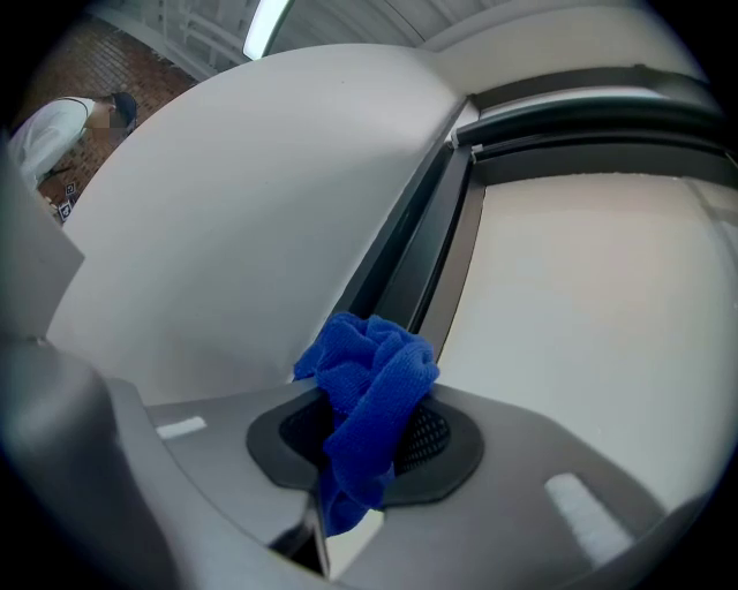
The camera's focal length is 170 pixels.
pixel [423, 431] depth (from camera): 7 centimeters
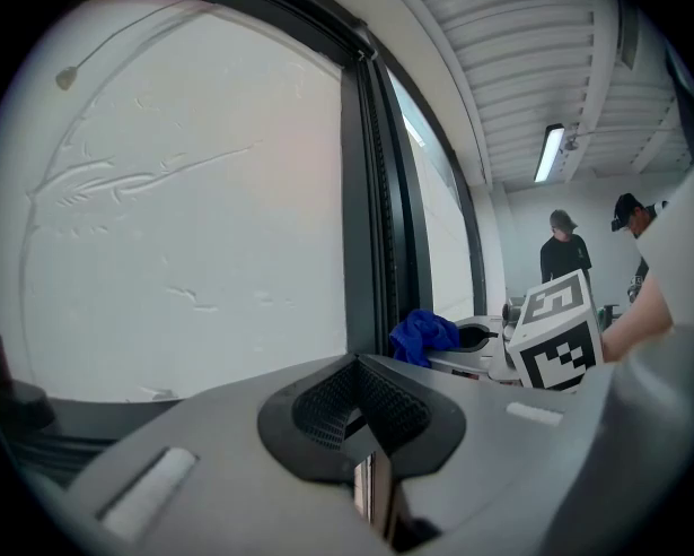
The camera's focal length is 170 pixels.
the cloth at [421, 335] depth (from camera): 18 centimeters
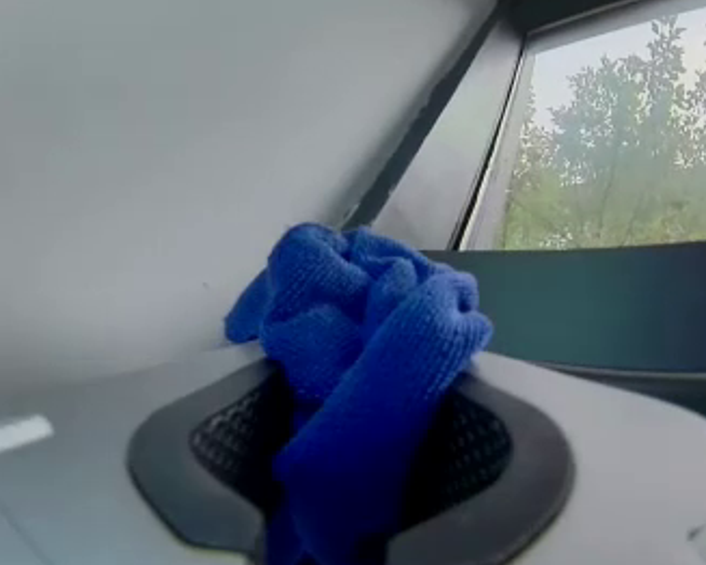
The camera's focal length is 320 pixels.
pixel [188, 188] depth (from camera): 17 centimeters
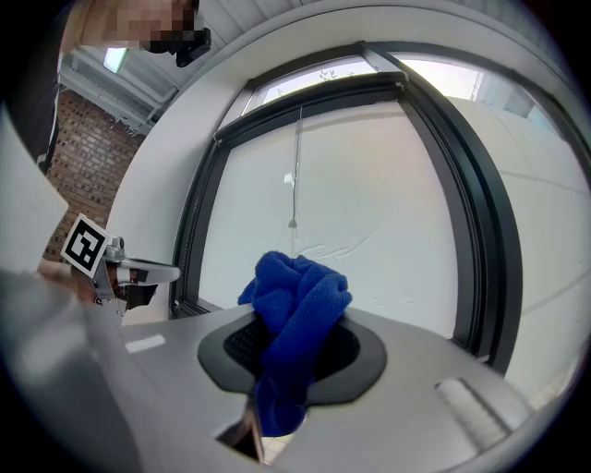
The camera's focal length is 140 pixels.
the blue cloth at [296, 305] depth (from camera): 8 centimeters
